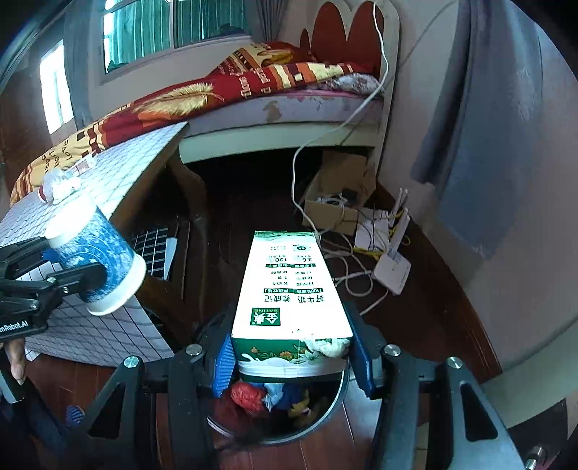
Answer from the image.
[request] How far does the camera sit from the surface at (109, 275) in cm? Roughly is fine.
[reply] 13 centimetres.
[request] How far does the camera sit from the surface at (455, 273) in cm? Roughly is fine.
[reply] 57 centimetres.
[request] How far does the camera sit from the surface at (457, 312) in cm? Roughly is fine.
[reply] 54 centimetres.
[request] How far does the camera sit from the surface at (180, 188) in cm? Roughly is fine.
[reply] 65 centimetres.
